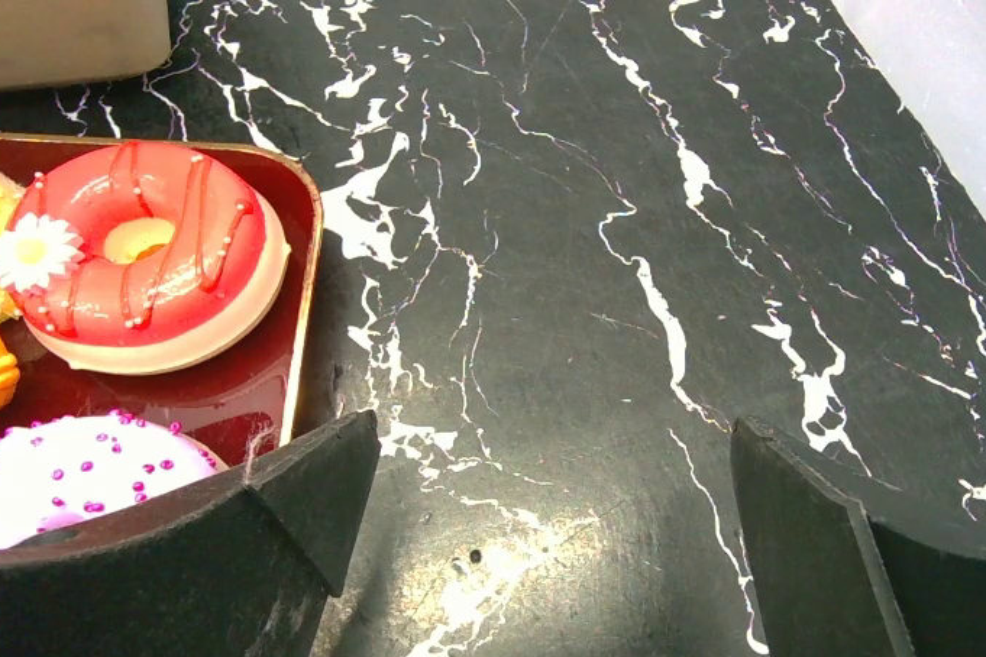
Sideways adjustment for the red donut? (Unit: centimetres) Just the number. Use signs: + is left.
10.3
Tell me the gap between the fingertips and the tray at pixel 229,397. (Unit: centimetres) Just the number.
9.7
From the tips of the fingers, how far forward along the approach axis is the red donut? (Unit: centimetres) Just the number.
2.9
